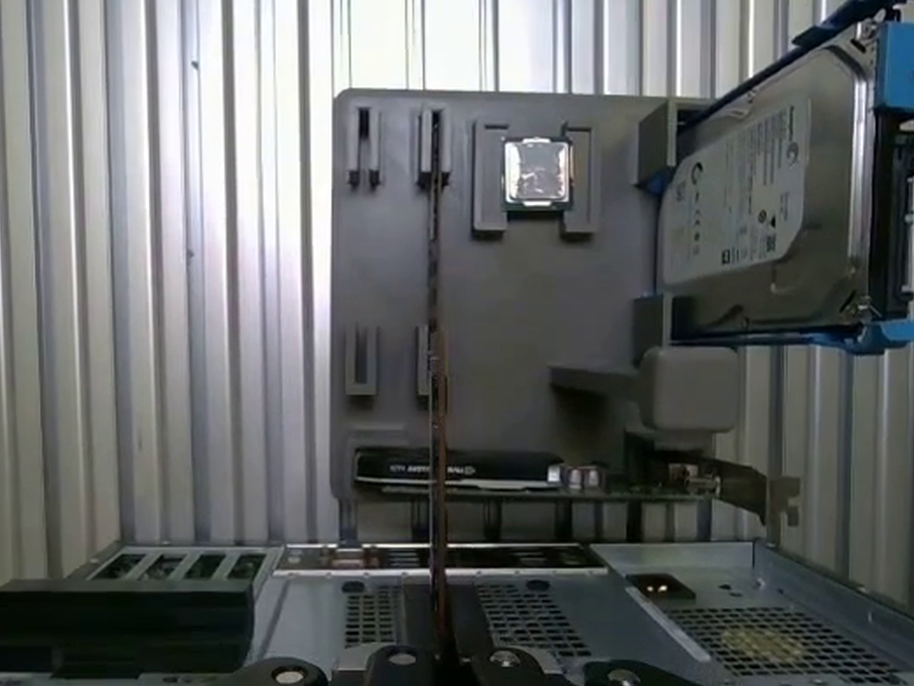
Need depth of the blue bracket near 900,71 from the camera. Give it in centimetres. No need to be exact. 21
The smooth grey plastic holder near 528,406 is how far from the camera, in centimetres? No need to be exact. 37
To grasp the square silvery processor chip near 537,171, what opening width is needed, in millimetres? 34
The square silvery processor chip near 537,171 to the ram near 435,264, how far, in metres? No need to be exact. 0.07
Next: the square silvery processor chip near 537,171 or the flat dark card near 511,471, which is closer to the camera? flat dark card
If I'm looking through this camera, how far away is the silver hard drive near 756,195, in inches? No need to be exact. 11
